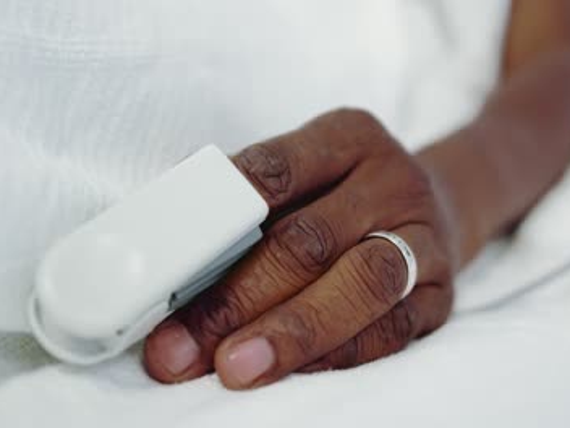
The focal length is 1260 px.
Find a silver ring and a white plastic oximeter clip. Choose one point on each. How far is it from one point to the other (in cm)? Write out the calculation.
Silver ring: pixel (404, 255), depth ≈ 34.3 cm
White plastic oximeter clip: pixel (143, 258), depth ≈ 28.0 cm
Gap in the image plane ≈ 6.1 cm
Depth gap = 34.3 - 28.0 = 6.3 cm
Straight-line distance = √(gap in the image plane² + depth gap²) = √(6.1² + 6.3²) = 8.8 cm
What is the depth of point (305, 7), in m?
0.407
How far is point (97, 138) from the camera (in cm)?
31.7
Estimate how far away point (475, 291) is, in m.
0.434
